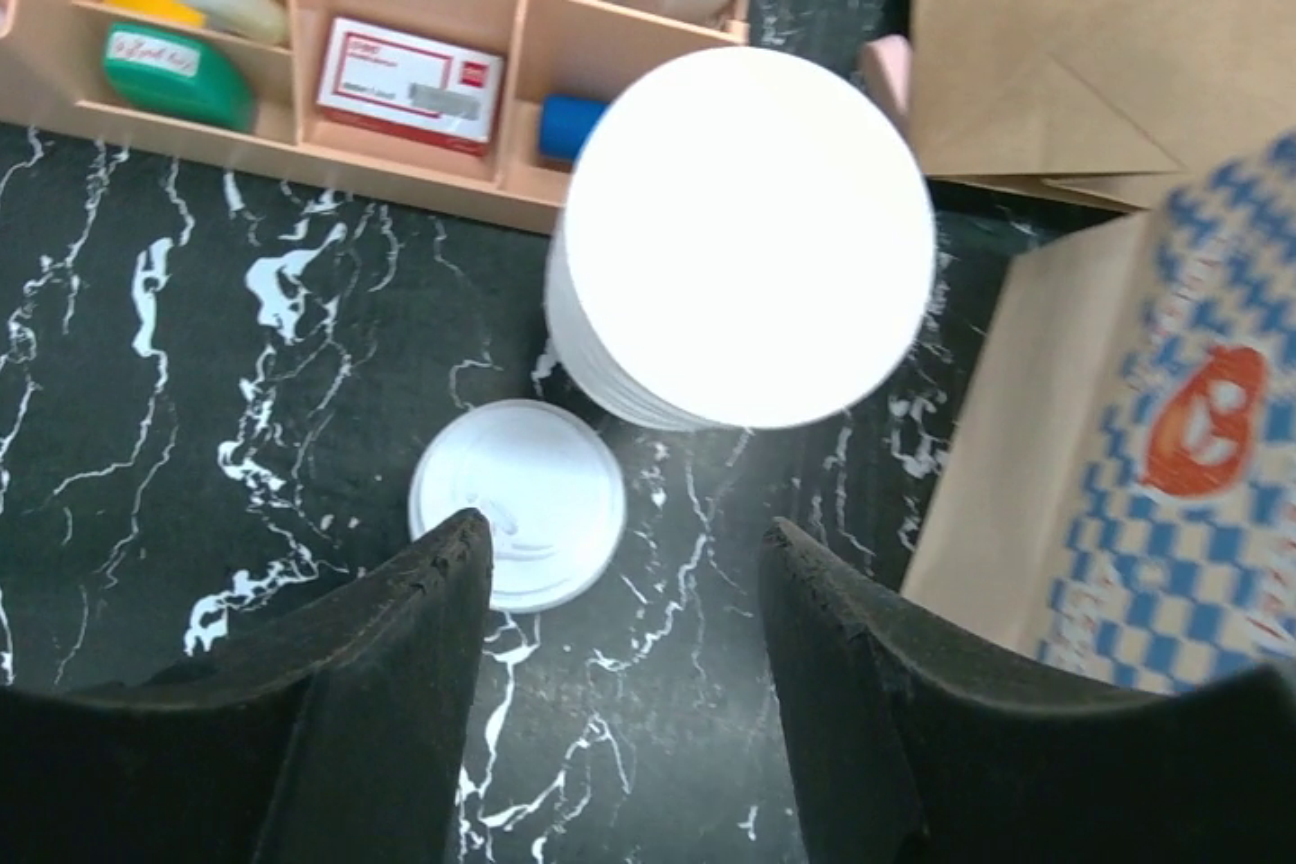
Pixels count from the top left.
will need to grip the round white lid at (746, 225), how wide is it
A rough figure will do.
9 cm

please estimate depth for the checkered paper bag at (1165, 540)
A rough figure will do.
24 cm

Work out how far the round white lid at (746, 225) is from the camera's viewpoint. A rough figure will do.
18 cm

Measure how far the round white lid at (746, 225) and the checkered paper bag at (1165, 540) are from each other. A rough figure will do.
17 cm

